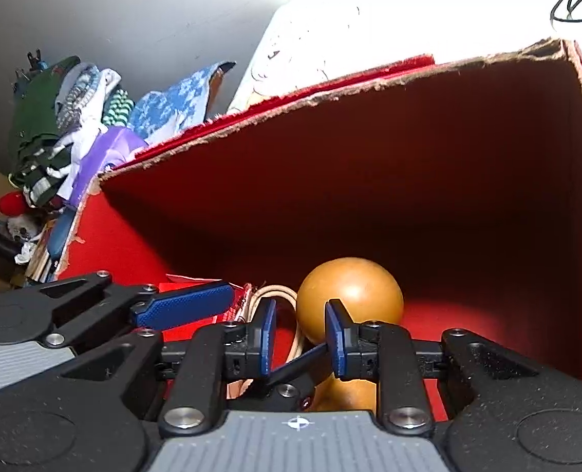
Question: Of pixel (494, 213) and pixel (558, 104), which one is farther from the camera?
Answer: Pixel (494, 213).

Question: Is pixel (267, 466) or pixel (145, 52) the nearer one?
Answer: Pixel (267, 466).

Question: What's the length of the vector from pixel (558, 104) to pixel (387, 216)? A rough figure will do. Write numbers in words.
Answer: Twelve centimetres.

